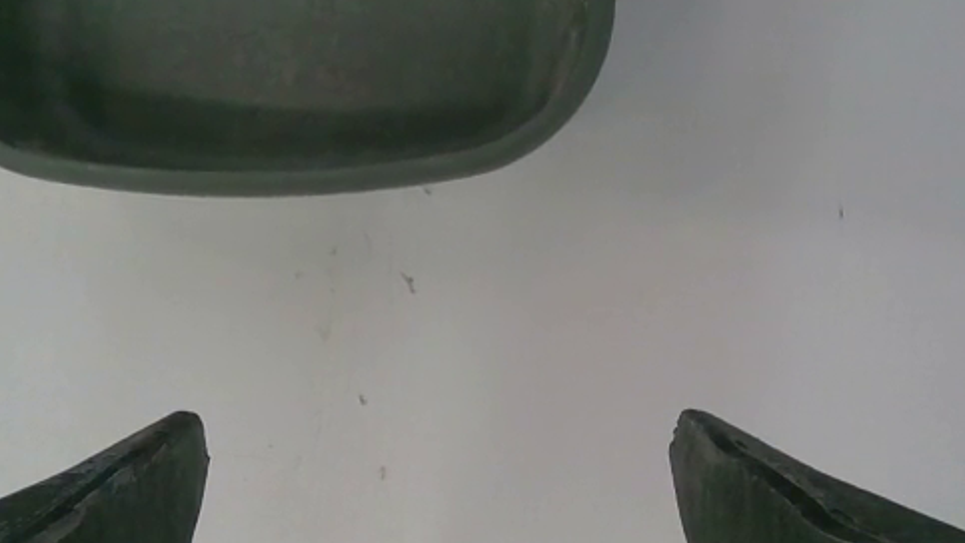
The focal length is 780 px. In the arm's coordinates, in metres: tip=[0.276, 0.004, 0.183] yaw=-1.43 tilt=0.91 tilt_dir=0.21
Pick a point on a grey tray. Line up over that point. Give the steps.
Grey tray: pixel (180, 26)
Going straight down, the gripper lands at: (478, 383)
Offset right in the picture ~ -0.127 m
Offset up in the picture ~ 0.153 m
Picture right, in the arm's axes = (cos(yaw), sin(yaw)) = (cos(-1.43), sin(-1.43)) = (0.140, -0.990)
Picture up, in the arm's axes = (-sin(yaw), cos(yaw)) = (0.990, 0.140)
Move = offset right * picture right + offset up * picture up = -0.127 * (0.140, -0.990) + 0.153 * (0.990, 0.140) = (0.134, 0.147) m
New position = tip + move = (0.276, 0.004) + (0.134, 0.147) = (0.410, 0.151) m
Length of the move = sqrt(0.134**2 + 0.147**2) = 0.199 m
Already lined up (within 0.02 m)? 0.199 >= 0.02, so no
